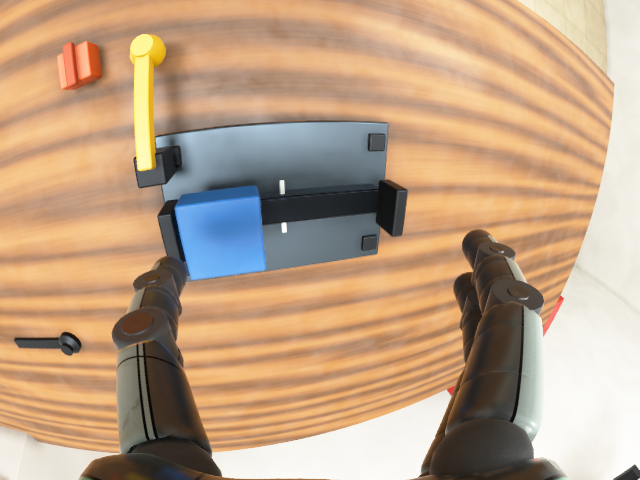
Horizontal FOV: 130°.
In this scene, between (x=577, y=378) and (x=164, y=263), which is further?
(x=577, y=378)

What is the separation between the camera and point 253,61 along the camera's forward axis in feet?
0.691

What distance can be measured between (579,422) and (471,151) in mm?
1818

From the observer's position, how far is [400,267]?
36.7cm

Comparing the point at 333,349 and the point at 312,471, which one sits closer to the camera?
the point at 333,349

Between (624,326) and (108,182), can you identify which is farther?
(624,326)

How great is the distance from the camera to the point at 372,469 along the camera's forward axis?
36.84 inches

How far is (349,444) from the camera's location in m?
1.059

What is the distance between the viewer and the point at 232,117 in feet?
0.751

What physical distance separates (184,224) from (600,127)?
84.2 centimetres

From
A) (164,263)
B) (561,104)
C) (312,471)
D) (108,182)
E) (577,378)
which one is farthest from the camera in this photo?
(577,378)

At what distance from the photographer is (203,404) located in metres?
0.387

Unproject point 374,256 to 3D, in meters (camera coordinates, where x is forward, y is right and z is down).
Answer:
(0.345, 0.067, 0.020)

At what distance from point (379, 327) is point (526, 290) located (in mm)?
365

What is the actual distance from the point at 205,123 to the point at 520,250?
0.556 meters

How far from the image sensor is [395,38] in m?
0.231

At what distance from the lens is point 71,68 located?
0.438ft

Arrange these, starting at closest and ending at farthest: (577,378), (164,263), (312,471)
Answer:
1. (164,263)
2. (312,471)
3. (577,378)

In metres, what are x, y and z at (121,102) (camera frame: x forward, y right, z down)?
(0.188, -0.178, -0.123)

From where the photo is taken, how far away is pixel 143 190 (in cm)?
23.1

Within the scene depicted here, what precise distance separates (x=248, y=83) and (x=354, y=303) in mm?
292

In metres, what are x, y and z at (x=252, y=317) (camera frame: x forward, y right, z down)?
(0.333, -0.083, 0.095)

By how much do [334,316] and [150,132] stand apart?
30.7 centimetres
